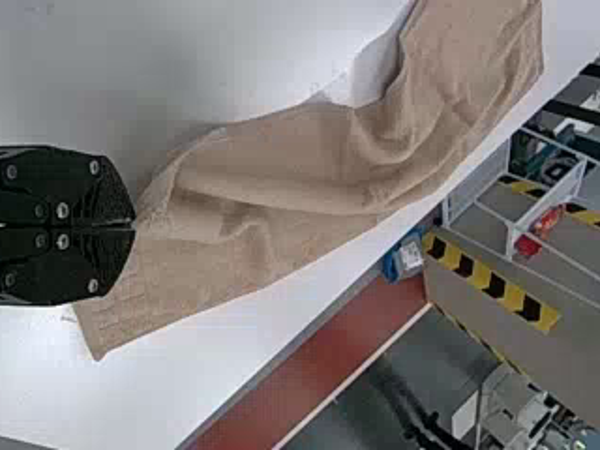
deeper object, the spot at 248,417 vs the towel at 289,188: the spot at 248,417
less depth (the spot at 330,45 vs the spot at 257,295): the spot at 330,45
the spot at 12,77 distance from lens: 26 centimeters
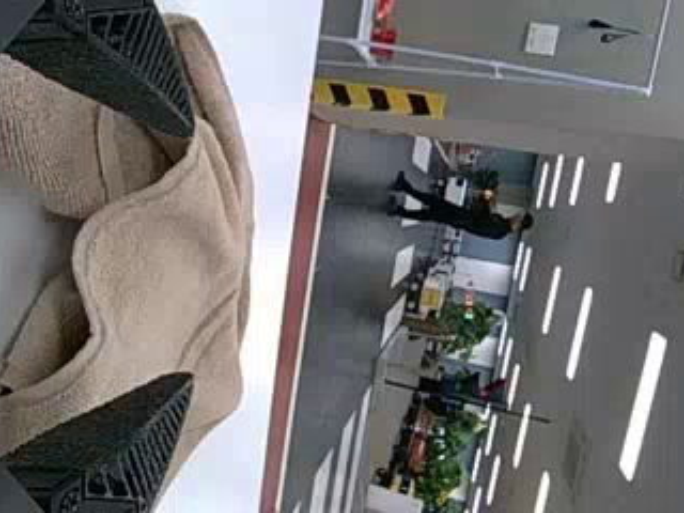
deeper object, the wavy hem at 84,257 vs the spot at 300,368: the spot at 300,368
less depth (the spot at 584,490 vs the spot at 383,298): the spot at 584,490
the spot at 167,110 distance from lens: 18 centimeters
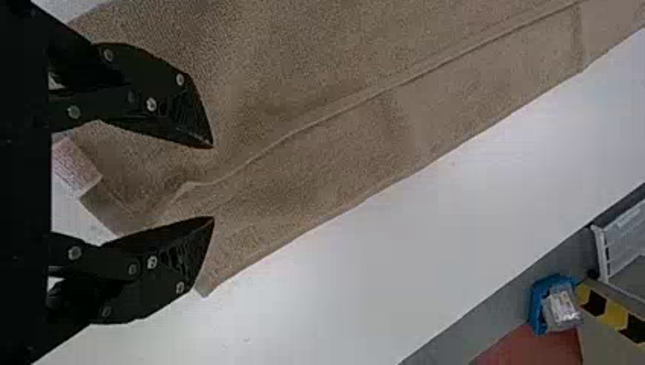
deeper object, the spot at 479,125 vs the white tag at 75,168: the spot at 479,125
less depth (the spot at 2,201 vs the spot at 122,29): the spot at 2,201
the spot at 441,163 distance from lens: 31 centimeters
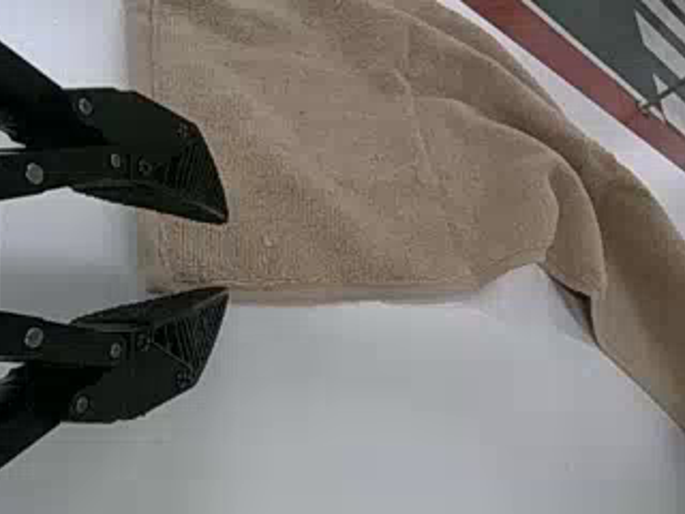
deeper object, the towel at 339,202 vs the spot at 50,305: the towel at 339,202
less depth (the spot at 677,116 vs the spot at 317,243): the spot at 317,243
the spot at 345,318 distance from lens: 25 centimeters
